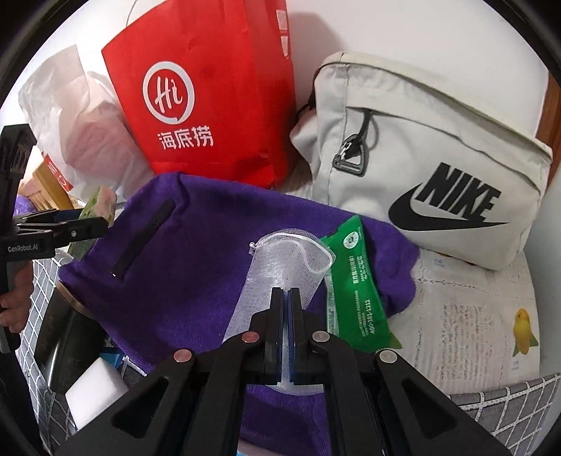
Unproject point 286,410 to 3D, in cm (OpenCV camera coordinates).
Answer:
(0.1, 12.6, 12.1)

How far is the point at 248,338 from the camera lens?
7.6 centimetres

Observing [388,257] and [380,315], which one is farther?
[388,257]

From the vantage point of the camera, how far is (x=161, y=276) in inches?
8.25

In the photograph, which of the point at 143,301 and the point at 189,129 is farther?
the point at 189,129

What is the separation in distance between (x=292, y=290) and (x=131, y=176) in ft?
1.150

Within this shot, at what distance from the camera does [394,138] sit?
157 millimetres

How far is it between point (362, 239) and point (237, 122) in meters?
0.170

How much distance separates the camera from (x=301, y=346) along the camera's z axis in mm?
75

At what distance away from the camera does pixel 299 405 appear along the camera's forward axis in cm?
12.6

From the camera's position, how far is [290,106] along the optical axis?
24.1cm

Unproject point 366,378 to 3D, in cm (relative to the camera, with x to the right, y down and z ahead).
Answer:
(3.0, 5.0, 6.2)

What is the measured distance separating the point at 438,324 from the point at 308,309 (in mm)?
130

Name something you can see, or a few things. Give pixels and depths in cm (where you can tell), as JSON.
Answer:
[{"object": "white block", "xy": [98, 389]}, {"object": "white mesh drawstring pouch", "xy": [281, 260]}, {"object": "green wipes packet", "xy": [354, 281], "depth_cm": 16.6}, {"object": "black strap", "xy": [144, 239], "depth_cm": 24.5}, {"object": "grey Nike bag", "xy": [421, 168], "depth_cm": 15.4}, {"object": "white plastic bag", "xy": [81, 133]}]

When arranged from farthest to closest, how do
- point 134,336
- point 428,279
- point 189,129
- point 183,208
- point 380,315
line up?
1. point 183,208
2. point 189,129
3. point 428,279
4. point 134,336
5. point 380,315

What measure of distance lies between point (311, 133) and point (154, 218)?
235 mm

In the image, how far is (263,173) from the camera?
25.0 cm

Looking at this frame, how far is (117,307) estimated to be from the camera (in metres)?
0.178
